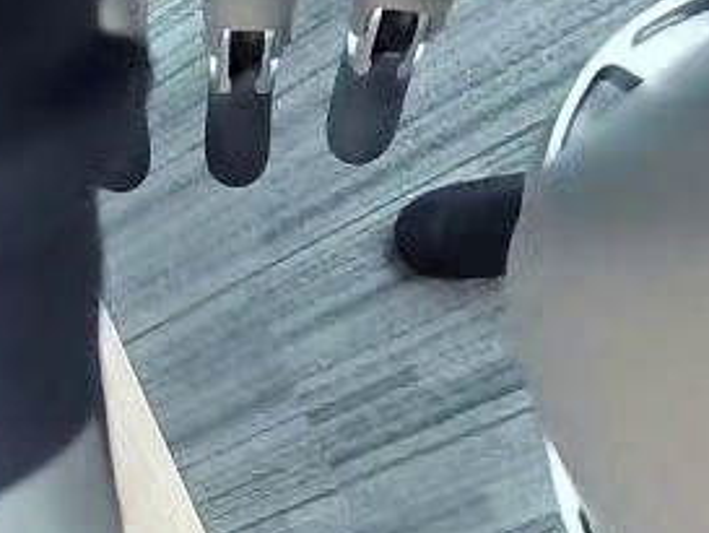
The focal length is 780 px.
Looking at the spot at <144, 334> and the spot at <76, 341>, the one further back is the spot at <144, 334>.
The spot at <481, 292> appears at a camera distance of 58.1 centimeters.
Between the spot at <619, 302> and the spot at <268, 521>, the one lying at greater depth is the spot at <268, 521>.
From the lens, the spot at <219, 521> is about 59.1 centimeters away.
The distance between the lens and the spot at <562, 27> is 58.7 centimeters.
